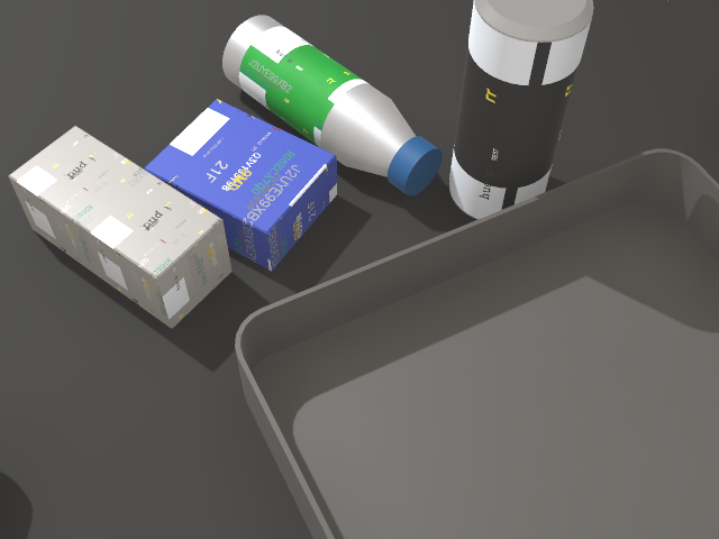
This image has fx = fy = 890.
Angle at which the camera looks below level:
54°
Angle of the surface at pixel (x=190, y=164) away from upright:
90°
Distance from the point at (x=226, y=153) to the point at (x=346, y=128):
2.6 inches
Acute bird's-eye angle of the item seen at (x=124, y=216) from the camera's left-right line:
37°
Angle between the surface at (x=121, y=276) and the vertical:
0°
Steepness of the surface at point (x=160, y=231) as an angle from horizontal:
0°
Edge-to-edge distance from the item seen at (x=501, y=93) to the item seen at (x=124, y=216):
5.0 inches
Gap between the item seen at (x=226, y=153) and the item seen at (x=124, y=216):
0.2 inches
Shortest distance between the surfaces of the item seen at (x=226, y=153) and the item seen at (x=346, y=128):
0.4 inches
